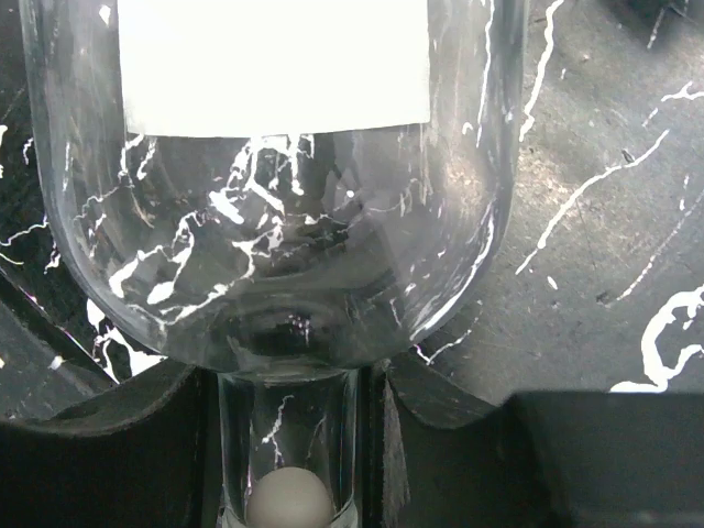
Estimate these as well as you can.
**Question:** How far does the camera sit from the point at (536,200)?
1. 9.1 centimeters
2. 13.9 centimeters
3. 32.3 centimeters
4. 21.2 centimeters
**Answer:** 2. 13.9 centimeters

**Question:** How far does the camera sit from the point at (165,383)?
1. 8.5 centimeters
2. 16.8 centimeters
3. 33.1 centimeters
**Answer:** 1. 8.5 centimeters

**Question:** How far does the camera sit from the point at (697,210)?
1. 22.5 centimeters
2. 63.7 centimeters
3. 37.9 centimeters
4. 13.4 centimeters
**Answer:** 4. 13.4 centimeters

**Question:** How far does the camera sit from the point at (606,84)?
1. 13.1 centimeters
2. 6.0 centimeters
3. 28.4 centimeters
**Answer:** 1. 13.1 centimeters

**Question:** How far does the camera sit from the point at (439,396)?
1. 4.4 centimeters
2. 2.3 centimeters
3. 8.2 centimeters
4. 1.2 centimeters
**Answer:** 3. 8.2 centimeters

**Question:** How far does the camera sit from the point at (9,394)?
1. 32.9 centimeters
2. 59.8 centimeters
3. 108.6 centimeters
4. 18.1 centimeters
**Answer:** 4. 18.1 centimeters

